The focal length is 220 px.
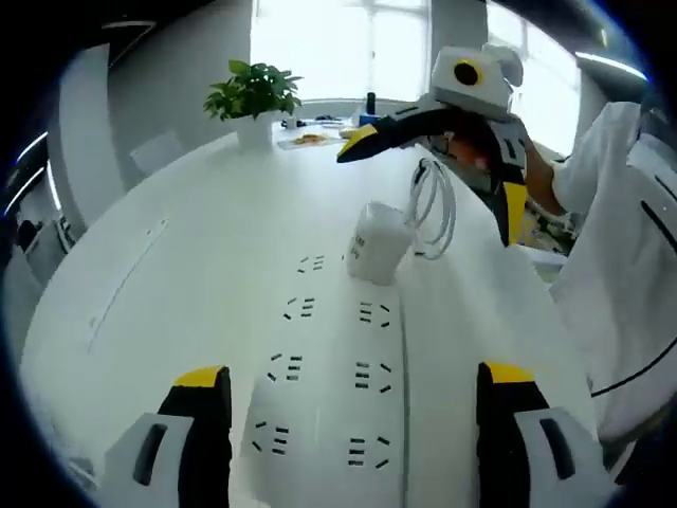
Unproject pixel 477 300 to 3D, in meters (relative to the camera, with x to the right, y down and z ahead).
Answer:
(0.129, 0.035, 0.194)

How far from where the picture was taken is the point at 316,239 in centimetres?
26.0

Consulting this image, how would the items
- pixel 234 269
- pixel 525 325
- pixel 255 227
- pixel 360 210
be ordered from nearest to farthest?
pixel 525 325 → pixel 234 269 → pixel 255 227 → pixel 360 210

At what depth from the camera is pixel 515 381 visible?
0.066 meters

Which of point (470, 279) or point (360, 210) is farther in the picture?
point (360, 210)

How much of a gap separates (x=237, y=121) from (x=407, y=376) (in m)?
0.859

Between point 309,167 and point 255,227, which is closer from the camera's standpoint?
point 255,227

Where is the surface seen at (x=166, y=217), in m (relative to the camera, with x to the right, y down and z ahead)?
(-0.355, -0.092, 0.322)

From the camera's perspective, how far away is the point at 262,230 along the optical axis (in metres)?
0.276

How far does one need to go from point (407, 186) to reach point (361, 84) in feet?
5.736

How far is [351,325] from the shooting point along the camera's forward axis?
0.140 meters

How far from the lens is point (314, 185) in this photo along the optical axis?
382 millimetres

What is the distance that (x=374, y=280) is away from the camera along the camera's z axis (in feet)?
0.540

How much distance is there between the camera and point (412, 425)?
4.53 inches

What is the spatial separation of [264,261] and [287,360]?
135 millimetres

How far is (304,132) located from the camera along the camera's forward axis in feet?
2.740

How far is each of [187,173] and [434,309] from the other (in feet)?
2.539

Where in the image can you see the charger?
(378,241)

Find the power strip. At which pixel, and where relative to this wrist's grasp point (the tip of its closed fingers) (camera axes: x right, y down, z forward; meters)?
[328,413], offset (-0.008, 0.027, -0.026)
